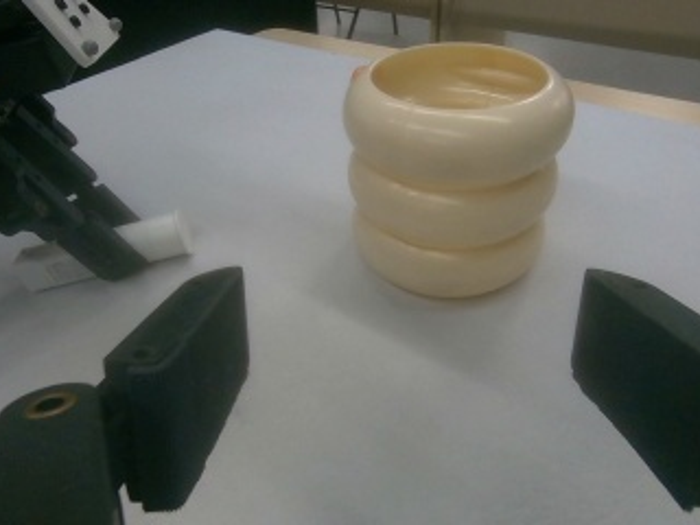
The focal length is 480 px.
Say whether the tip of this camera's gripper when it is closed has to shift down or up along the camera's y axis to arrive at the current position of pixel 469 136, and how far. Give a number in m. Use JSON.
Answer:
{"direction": "up", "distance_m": 0.057}

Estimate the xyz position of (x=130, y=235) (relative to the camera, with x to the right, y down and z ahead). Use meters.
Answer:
(-0.123, -0.015, 0.270)

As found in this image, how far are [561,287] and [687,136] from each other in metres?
0.21

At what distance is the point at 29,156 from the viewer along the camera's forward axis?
250mm

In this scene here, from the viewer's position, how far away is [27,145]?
24.6cm

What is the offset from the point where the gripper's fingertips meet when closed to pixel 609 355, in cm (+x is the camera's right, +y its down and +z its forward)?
(3.6, 0.9, -2.5)

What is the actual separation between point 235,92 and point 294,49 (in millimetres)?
127

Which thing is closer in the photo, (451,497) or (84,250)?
(451,497)

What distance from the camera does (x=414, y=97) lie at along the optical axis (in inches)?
9.64

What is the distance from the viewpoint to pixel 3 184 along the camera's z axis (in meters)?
0.20

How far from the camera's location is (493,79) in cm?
24.2

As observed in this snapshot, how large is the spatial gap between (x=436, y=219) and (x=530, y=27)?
5.315 feet

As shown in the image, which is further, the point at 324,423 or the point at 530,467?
the point at 324,423

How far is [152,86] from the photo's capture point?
48.3 cm

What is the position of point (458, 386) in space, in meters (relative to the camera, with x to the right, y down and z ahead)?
(0.048, 0.054, 0.206)

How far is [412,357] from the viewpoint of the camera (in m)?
0.22

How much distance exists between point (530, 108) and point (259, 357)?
0.16 metres

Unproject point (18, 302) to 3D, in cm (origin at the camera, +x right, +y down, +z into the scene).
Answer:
(-18.1, 2.2, 26.4)

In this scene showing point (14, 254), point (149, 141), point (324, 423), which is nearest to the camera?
point (324, 423)

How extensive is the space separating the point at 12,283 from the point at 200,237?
4.20 inches

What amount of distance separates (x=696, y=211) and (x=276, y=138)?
301 mm

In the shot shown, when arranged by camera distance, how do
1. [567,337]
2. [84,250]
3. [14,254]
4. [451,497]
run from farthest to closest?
[14,254] > [84,250] > [567,337] > [451,497]

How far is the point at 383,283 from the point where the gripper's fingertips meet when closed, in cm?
14.5

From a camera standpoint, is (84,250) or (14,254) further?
(14,254)

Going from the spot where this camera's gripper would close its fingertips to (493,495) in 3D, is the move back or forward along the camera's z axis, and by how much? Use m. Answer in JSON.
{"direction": "forward", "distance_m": 0.059}

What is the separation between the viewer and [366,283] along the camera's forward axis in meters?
0.26

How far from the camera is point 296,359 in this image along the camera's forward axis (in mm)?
223
